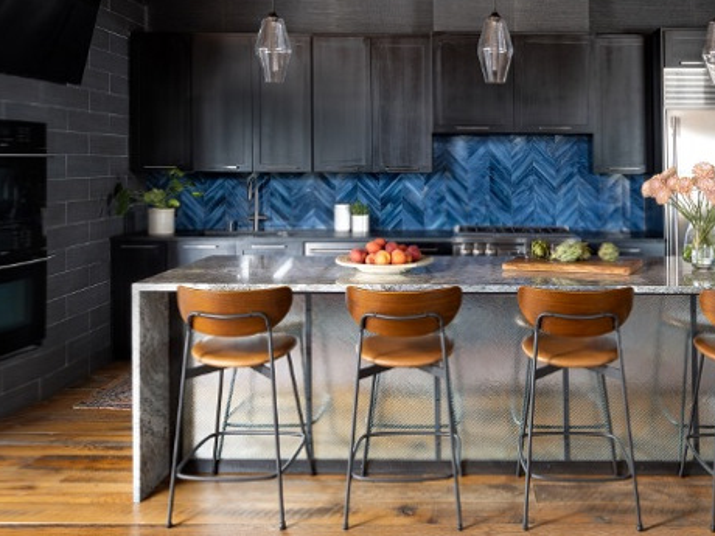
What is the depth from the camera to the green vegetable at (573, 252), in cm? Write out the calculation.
Edges: (550, 252), (591, 250)
Actual span across the line of sight ≈ 19.7 cm
Apparent span = √((591 − 550)² + (252 − 250)²) = 41 px
Focal length ≈ 810 px
Distance from the camera = focal length × actual span / apparent span = 810 × 19.7 / 41 = 389.2 cm
